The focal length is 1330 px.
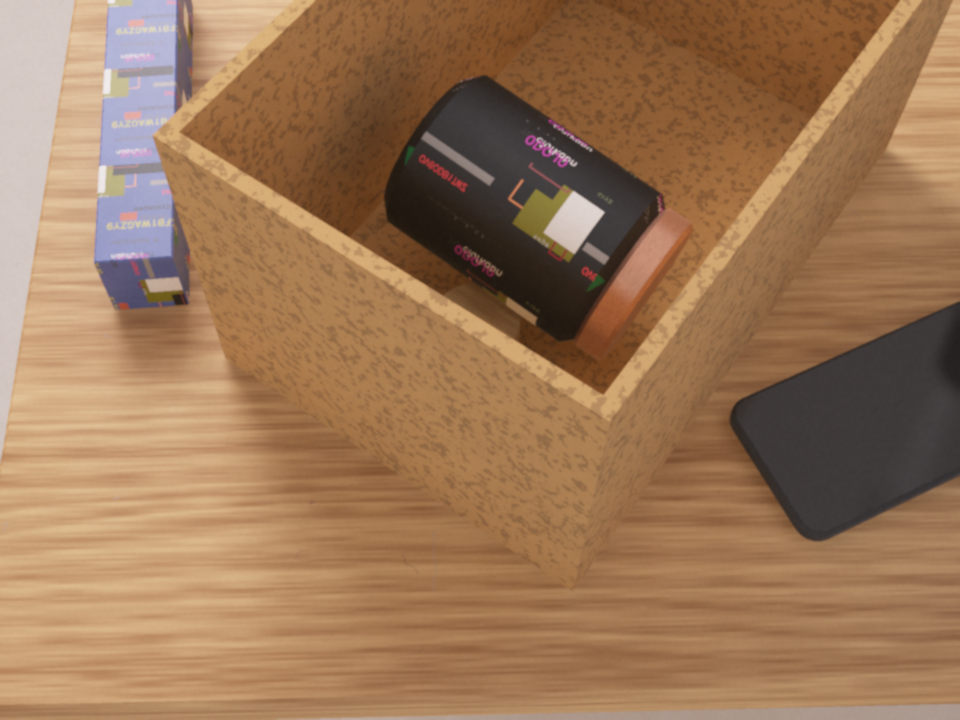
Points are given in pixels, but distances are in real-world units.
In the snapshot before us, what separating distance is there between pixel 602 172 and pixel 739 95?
0.602 ft

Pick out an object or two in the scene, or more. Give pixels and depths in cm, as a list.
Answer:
- box [129,157]: 64.1 cm

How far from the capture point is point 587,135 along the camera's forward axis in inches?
27.60

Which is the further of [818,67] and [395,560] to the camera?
[818,67]

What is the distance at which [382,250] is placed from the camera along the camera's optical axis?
0.665 metres

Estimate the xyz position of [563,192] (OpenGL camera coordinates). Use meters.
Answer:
(0.035, 0.070, -0.556)

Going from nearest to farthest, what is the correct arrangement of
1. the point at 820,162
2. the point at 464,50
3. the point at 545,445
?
the point at 545,445
the point at 820,162
the point at 464,50

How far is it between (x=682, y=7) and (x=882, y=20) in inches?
4.55

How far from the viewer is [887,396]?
62.3cm

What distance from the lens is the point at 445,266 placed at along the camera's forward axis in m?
0.661

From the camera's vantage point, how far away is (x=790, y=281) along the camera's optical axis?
2.152 ft

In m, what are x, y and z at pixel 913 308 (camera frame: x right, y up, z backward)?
(0.213, 0.025, -0.655)

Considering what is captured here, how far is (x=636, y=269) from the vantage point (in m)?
0.553

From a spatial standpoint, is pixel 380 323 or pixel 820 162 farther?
pixel 820 162

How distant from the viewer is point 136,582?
0.584 metres

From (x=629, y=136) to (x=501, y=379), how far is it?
27.8 centimetres

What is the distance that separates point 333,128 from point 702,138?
213 millimetres

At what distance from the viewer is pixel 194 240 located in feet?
1.786
